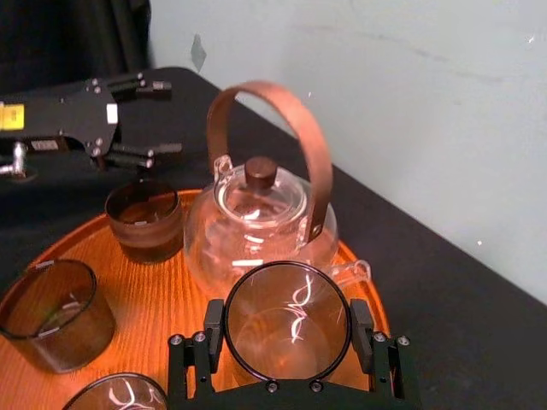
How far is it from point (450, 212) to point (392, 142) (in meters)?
0.108

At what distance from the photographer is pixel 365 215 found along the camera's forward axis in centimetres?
41.8

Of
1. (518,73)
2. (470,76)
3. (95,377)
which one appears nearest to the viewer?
(95,377)

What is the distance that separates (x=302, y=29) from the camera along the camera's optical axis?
46.1 cm

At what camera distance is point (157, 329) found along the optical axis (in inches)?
11.44

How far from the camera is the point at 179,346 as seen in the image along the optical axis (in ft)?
0.489

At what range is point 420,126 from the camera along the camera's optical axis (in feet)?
1.235

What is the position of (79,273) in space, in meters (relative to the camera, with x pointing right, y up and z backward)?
(-0.161, -0.052, -0.274)

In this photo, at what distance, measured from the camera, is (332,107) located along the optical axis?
1.550ft

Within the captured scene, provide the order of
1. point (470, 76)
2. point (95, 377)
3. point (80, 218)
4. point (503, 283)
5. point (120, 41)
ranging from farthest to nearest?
point (120, 41)
point (80, 218)
point (503, 283)
point (470, 76)
point (95, 377)

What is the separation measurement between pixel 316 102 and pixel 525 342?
14.83 inches

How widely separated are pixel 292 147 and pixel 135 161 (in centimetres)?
29.5

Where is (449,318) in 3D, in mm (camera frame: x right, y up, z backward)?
(163, -101, -313)

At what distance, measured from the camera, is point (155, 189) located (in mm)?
357

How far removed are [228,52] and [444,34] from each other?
422mm

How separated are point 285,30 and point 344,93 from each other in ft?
0.456

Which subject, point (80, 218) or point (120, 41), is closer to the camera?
point (80, 218)

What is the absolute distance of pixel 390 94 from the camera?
0.391 metres

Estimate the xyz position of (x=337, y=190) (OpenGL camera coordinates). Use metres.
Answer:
(0.083, 0.027, -0.456)

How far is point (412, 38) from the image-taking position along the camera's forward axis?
346 mm

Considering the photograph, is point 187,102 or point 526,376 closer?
point 526,376

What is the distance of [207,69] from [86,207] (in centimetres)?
44.3

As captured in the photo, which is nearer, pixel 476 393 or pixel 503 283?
pixel 476 393
